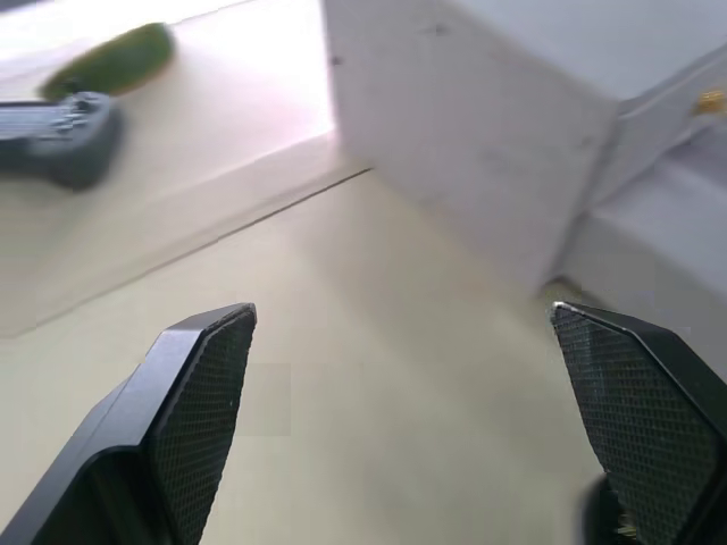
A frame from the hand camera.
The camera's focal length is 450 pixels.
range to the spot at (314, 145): 13.3 inches
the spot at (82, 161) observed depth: 12.0 inches
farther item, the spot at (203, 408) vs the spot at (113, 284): the spot at (113, 284)
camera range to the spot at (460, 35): 7.2 inches
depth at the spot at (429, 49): 7.9 inches
